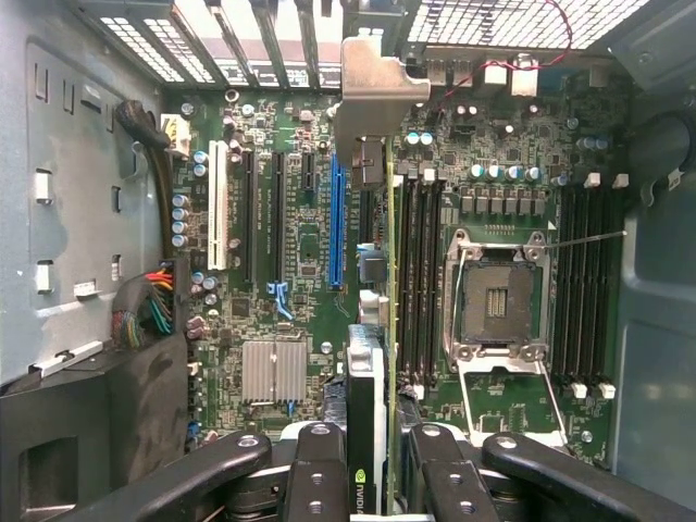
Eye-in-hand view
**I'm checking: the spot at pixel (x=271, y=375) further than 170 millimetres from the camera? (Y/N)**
Y

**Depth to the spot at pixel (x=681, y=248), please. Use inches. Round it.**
I'd say 10 inches.

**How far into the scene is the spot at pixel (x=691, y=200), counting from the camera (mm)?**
253 millimetres or so.

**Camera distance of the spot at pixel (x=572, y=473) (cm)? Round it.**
Looks like 9 centimetres.

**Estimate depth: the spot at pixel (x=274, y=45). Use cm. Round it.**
Roughly 23 centimetres.

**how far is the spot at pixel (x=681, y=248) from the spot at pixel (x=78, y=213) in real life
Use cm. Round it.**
Straight line: 34 centimetres.

